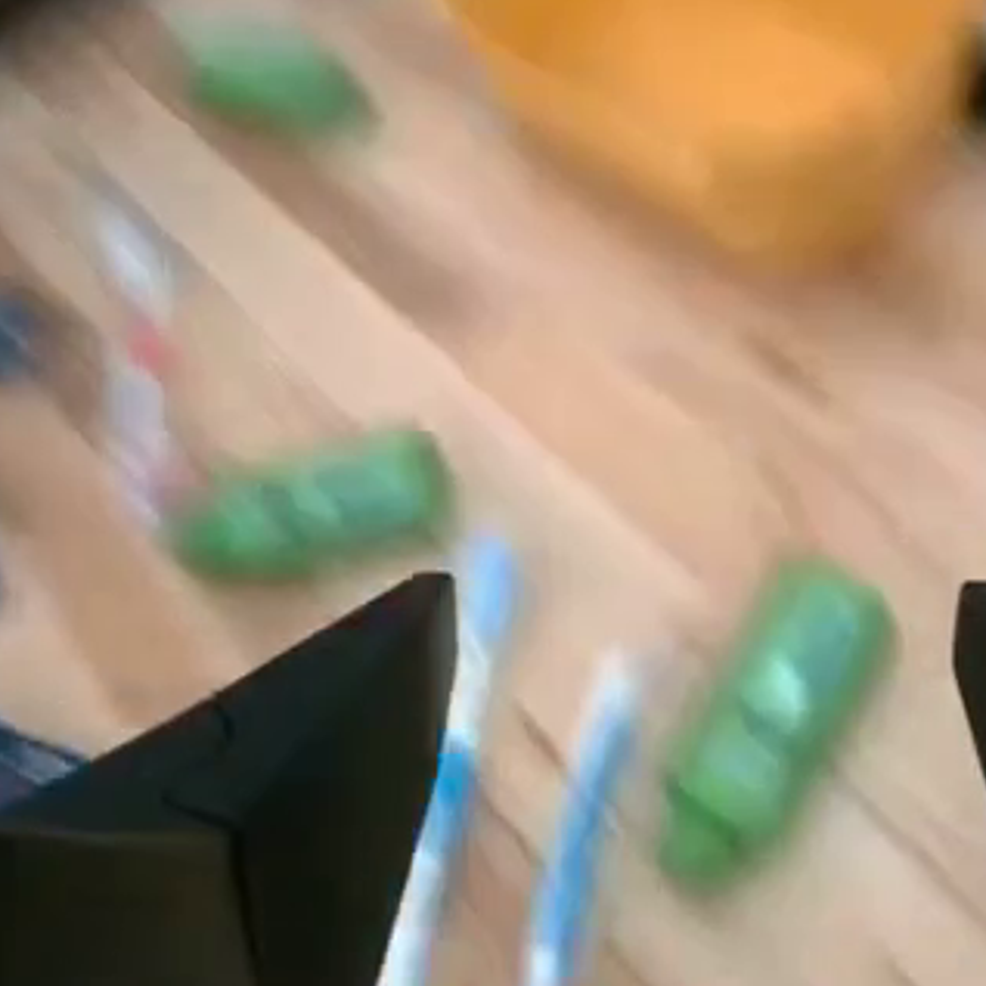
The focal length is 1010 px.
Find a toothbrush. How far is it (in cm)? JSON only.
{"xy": [491, 572], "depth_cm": 34.0}
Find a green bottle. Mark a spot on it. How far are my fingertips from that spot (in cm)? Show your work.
Where the fingertips would meet: pixel (710, 622), depth ≈ 10.9 cm
Green bottle: pixel (751, 751), depth ≈ 28.2 cm
Ahead = object depth - fingertip depth = 28.2 - 10.9 = 17.3 cm
Right of the fingertips ≈ 2.8 cm
Down from the fingertips ≈ 6.6 cm
Straight-line distance = √(ahead² + right² + down²) = √(17.3² + 2.8² + 6.6²) = 18.7 cm
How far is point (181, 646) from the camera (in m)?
0.361
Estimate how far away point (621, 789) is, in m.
0.306
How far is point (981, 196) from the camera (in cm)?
39.8
